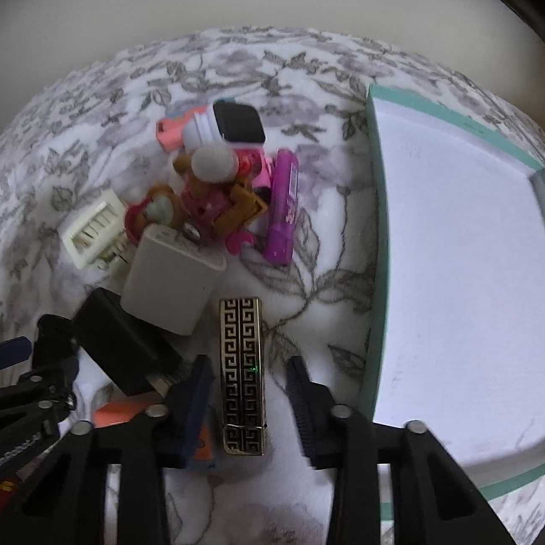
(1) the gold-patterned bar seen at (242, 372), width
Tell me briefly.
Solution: 2.1 cm or so.
